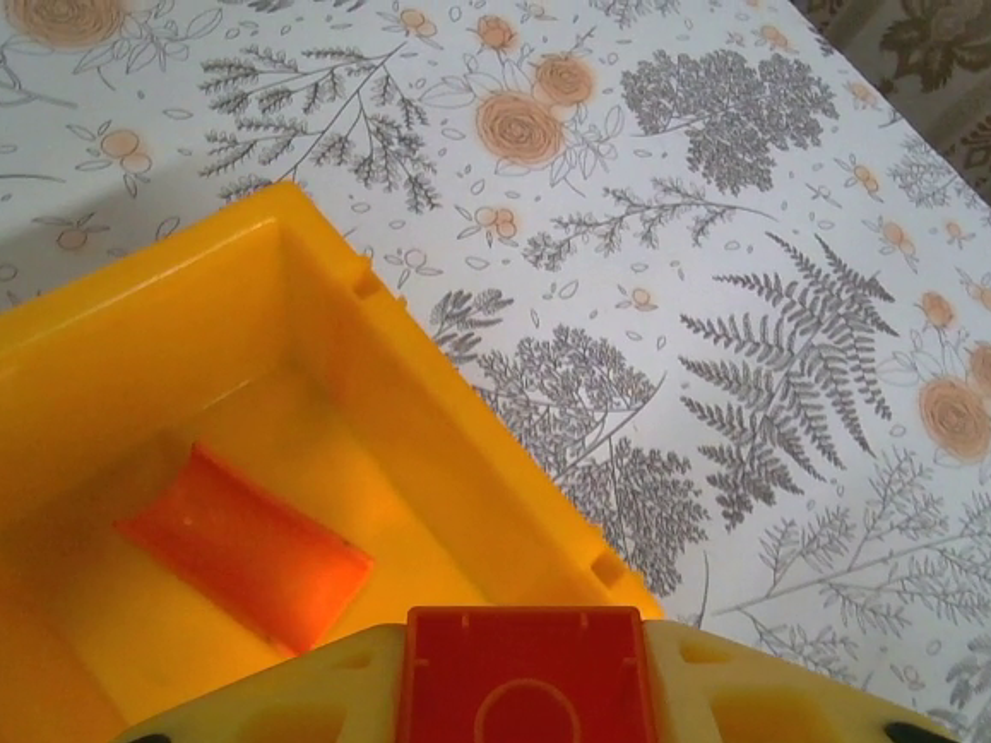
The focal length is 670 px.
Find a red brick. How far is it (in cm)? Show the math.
Pixel: (526, 713)
Edge pixels: (397, 713), (652, 713)
Apparent size = 652 - 397 = 255 px
Real size: about 2.8 cm
Distance = focal length * real size / apparent size = 670 * 2.8 / 255 = 7.4 cm
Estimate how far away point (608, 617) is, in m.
0.082
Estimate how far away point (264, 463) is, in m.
0.212
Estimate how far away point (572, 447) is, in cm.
24.7
